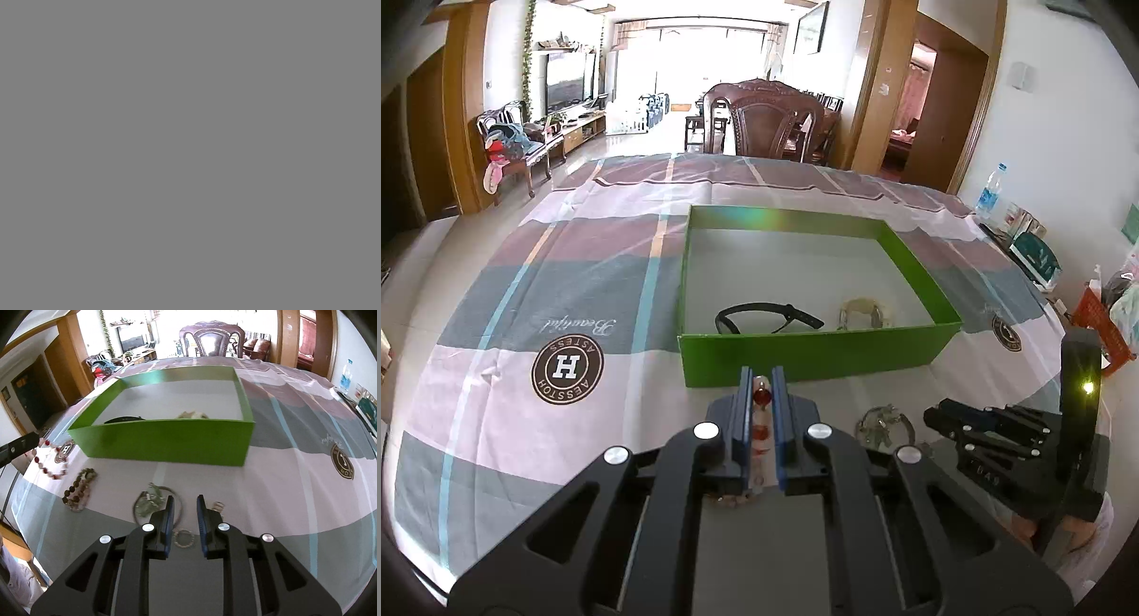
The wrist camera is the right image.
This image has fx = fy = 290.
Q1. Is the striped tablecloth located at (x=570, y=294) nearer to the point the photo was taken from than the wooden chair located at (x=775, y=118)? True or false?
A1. True.

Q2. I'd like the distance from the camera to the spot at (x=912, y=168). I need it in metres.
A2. Approx. 2.890 metres.

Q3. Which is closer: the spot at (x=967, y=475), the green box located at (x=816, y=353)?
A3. The spot at (x=967, y=475).

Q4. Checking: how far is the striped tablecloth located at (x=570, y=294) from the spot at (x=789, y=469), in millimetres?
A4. Approx. 338 millimetres.

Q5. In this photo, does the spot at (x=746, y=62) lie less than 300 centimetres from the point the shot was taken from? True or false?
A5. False.

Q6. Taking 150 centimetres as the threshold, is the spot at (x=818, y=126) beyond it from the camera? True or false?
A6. False.

